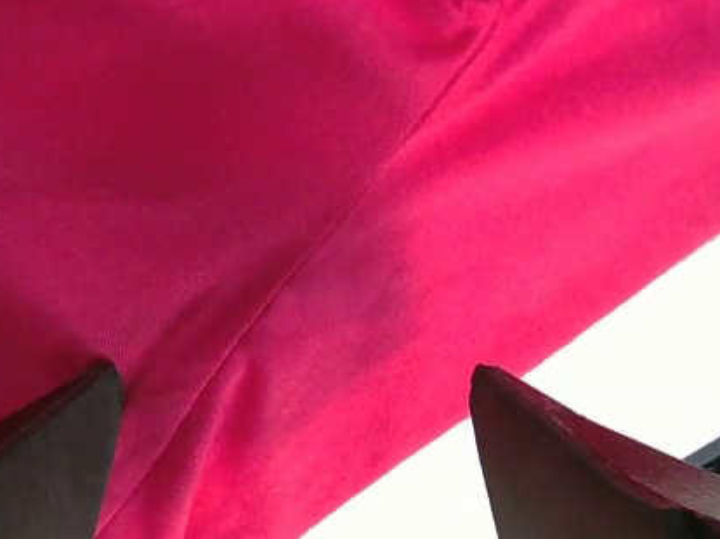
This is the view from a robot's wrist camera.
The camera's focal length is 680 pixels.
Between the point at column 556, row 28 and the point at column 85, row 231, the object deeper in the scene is the point at column 556, row 28.
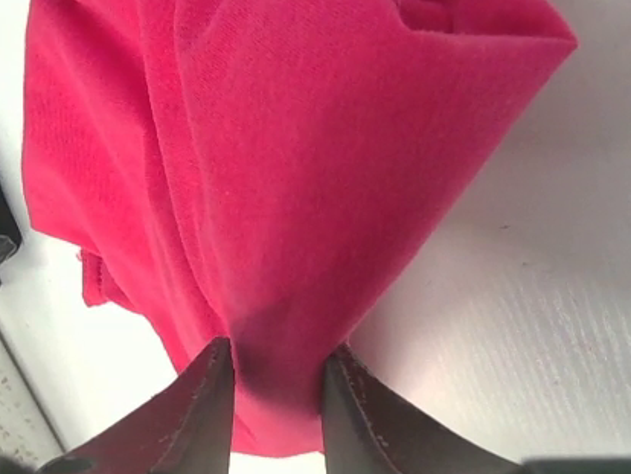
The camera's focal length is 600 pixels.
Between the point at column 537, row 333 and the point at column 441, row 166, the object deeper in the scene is the point at column 537, row 333.
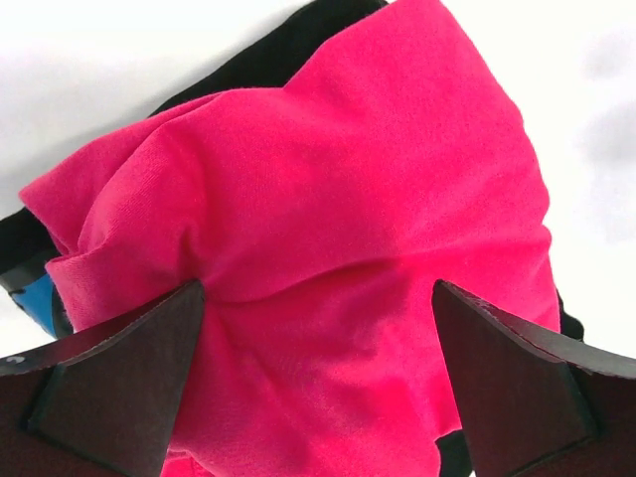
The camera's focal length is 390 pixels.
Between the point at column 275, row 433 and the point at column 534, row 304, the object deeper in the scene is the point at column 534, row 304.
